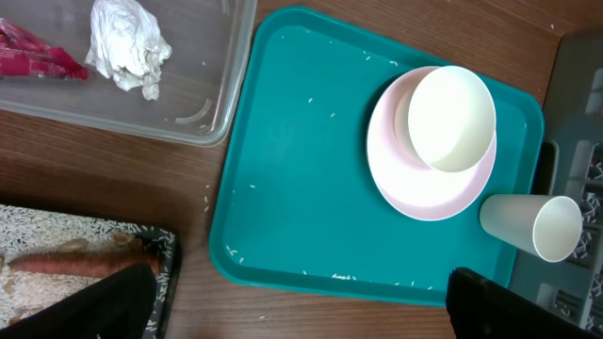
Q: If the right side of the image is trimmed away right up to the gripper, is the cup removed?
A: Yes
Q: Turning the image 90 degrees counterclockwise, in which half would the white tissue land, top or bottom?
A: Bottom
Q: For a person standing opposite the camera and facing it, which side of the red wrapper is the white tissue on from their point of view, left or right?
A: Left
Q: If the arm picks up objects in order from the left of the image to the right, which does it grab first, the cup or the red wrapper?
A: The red wrapper
